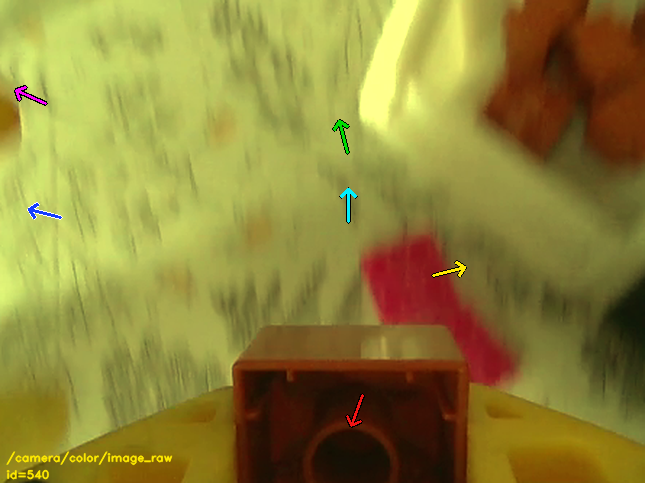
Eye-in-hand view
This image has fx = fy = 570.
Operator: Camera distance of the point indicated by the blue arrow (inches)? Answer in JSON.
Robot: {"result_in": 11.6}
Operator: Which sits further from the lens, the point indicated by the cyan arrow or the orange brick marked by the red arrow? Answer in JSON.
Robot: {"result": "point indicated by the cyan arrow"}
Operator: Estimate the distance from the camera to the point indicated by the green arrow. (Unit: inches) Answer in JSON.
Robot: {"result_in": 10.5}
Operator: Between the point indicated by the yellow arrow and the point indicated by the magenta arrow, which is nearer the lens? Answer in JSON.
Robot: {"result": "point indicated by the yellow arrow"}
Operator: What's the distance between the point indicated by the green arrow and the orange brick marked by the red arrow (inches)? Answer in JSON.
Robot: {"result_in": 8.2}
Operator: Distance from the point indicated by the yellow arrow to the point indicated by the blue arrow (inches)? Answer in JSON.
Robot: {"result_in": 8.7}
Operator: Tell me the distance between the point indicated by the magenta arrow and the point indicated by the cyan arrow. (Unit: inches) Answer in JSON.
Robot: {"result_in": 8.2}
